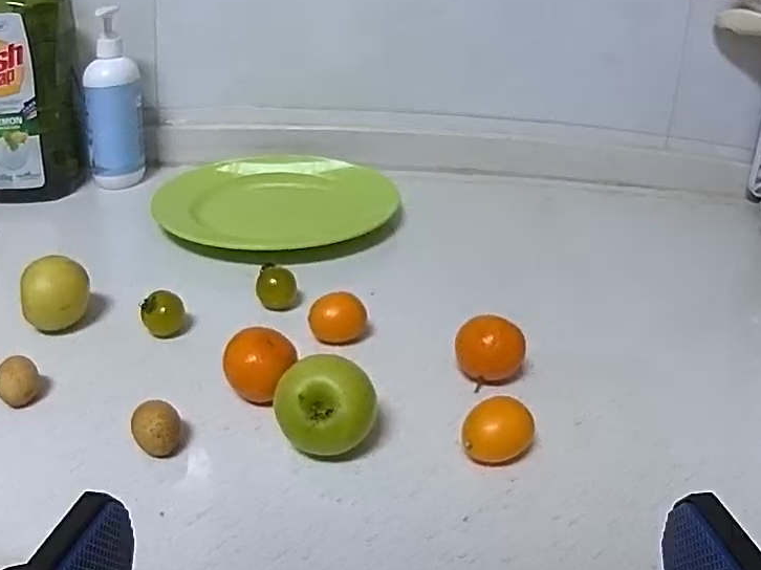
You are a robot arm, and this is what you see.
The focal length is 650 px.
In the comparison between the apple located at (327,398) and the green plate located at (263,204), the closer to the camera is the apple.
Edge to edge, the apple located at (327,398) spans 1.9 inches.
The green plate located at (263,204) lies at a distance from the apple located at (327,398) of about 12.7 inches.
